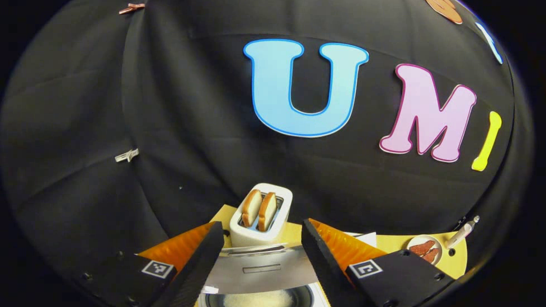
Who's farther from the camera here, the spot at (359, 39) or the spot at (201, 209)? The spot at (201, 209)
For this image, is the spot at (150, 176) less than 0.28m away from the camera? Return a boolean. False
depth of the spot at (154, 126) ~0.56m
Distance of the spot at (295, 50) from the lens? ~0.40m
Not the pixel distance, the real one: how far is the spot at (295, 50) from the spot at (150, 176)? ~0.78m
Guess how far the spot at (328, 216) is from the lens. ~0.61m
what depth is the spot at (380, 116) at ~0.42m
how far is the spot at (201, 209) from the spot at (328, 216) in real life ~0.55m
